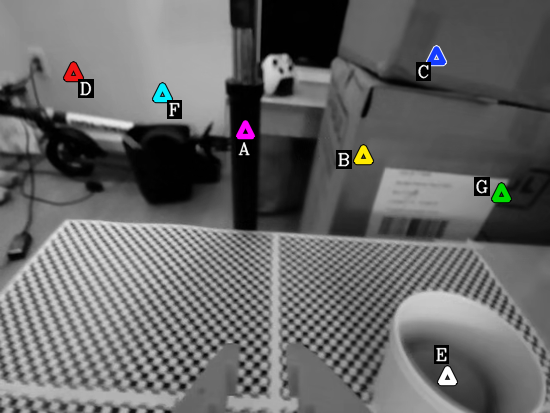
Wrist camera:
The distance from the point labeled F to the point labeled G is 100.9 centimetres.
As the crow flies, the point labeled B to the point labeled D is 103.6 centimetres.
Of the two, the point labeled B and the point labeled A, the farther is the point labeled B.
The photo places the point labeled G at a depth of 51.3 centimetres.
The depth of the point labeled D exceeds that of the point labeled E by 78.9 centimetres.
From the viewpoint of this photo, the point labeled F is 103.8 centimetres away.
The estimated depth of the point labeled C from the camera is 38.2 centimetres.
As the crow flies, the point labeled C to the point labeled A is 27.3 centimetres.
